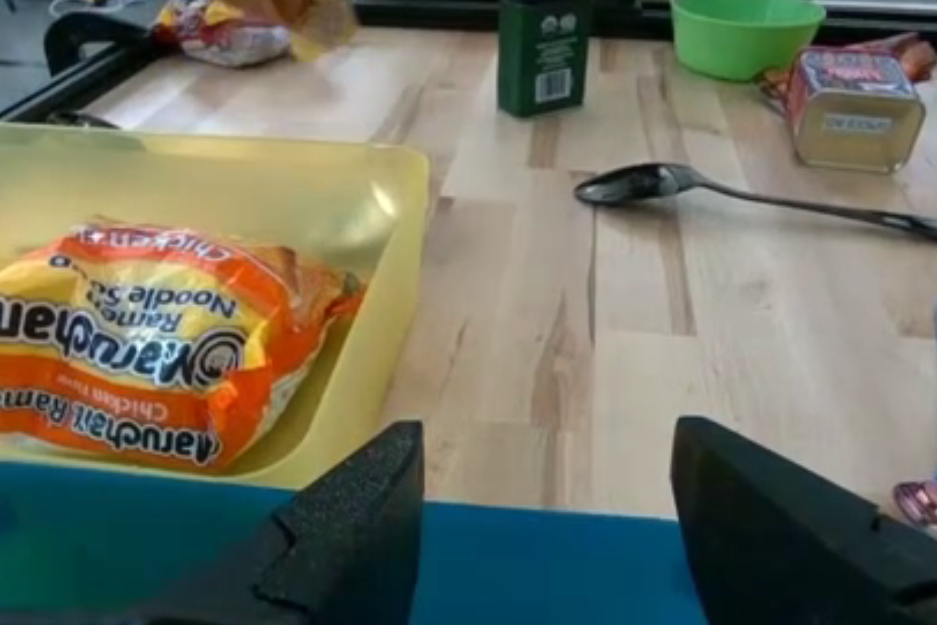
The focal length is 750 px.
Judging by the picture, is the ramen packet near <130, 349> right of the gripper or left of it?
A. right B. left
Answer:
B
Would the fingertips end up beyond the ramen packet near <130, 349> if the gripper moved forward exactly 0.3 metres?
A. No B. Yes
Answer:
B
